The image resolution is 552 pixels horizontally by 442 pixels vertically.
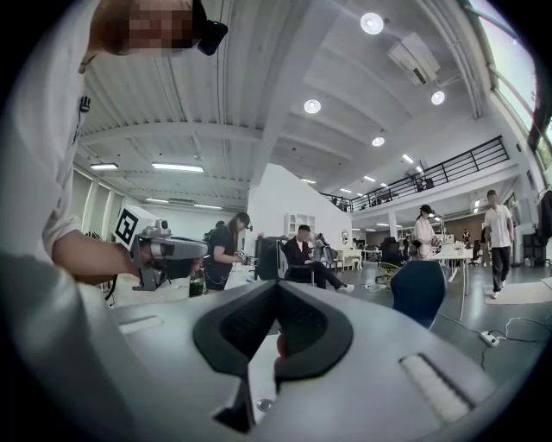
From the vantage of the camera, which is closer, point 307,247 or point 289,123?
point 307,247

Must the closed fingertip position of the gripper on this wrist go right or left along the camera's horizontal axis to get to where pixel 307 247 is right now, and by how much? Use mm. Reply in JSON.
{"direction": "right", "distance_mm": 499}

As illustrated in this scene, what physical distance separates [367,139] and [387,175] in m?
2.936

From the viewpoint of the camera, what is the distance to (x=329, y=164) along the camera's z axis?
722.1 centimetres

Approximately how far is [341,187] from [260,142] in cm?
746.3

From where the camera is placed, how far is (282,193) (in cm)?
404.7

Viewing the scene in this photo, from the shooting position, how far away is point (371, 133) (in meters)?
4.755

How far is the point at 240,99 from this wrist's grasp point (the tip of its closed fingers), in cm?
196.3

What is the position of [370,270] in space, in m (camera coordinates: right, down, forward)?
(3.275, 1.952, 3.902)

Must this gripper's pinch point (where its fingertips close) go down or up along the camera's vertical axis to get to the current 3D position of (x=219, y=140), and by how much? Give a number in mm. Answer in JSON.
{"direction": "up", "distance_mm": 1393}

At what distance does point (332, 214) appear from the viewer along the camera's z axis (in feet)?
15.228

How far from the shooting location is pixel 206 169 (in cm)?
291.4

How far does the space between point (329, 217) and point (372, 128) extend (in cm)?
473.1

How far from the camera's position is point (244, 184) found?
359.7 centimetres

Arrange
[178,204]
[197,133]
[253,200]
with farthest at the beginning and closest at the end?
[178,204]
[253,200]
[197,133]

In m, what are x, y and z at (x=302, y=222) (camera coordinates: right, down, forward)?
(0.738, 0.188, 4.118)

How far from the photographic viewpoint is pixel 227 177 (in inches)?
132.35

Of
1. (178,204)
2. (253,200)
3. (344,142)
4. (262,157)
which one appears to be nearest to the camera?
(262,157)

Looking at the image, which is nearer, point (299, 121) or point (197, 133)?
point (197, 133)

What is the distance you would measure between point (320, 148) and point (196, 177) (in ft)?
18.992

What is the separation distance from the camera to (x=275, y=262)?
250.8 centimetres

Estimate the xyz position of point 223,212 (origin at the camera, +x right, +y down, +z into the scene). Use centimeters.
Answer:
(-227.8, -14.9, 506.5)

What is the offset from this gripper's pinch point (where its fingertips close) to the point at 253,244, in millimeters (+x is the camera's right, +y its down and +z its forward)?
(-615, 618, 2889)

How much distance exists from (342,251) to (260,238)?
305.1cm

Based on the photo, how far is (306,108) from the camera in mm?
3285

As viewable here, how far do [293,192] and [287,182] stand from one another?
1.322 feet

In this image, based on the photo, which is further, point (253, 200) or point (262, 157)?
point (253, 200)
